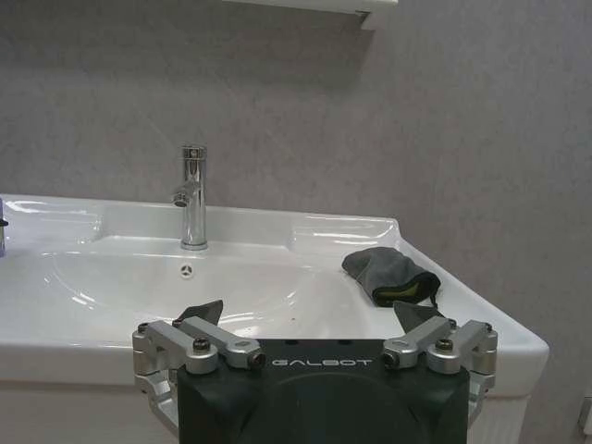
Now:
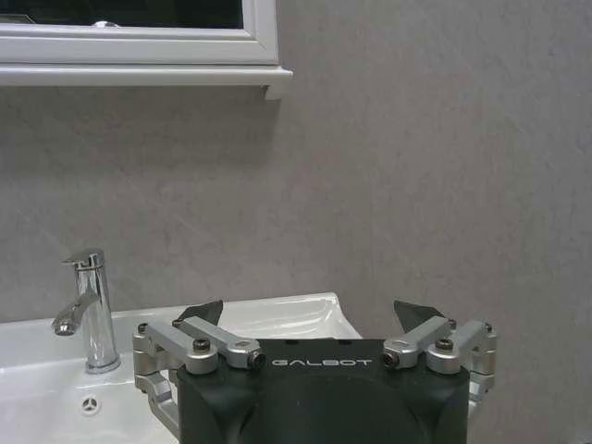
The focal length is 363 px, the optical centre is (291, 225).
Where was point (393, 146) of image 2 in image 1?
[474, 90]
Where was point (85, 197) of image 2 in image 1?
[191, 101]
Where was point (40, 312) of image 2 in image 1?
[145, 196]
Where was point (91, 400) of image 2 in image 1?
[187, 267]
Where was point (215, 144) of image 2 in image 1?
[309, 67]
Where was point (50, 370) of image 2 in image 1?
[152, 243]
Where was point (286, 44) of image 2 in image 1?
out of view
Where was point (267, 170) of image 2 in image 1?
[352, 97]
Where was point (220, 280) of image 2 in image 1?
[296, 192]
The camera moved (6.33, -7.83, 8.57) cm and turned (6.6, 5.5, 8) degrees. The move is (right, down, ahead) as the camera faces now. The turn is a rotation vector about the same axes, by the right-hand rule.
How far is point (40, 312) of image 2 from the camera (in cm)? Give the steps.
Match in image 1: (145, 196)
Lens distortion: small
With the camera's turn undone = (145, 196) rotated by (-6.6, -5.5, -8) degrees = (103, 261)
Parallax in x = 103 - 40 = 63 px
Pixels from centre = 103 - 291 = -188 px
Depth = (focal length · move right - pixels from centre · move ahead) / parallax = (363 · 6.33 - (-188) · 8.57) / 63 = (2297.79 - (-1611.16)) / 63 = 3908.95 / 63 = 62.0 cm
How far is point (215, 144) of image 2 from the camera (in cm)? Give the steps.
Match in image 1: (309, 67)
Lens distortion: small
With the camera's turn undone = (309, 67) rotated by (-6.6, -5.5, -8) degrees = (256, 116)
Parallax in x = 256 - 215 = 41 px
Pixels from centre = 256 - 291 = -35 px
Depth = (focal length · move right - pixels from centre · move ahead) / parallax = (363 · 6.33 - (-35) · 8.57) / 41 = (2297.79 - (-299.95)) / 41 = 2597.74 / 41 = 63.4 cm
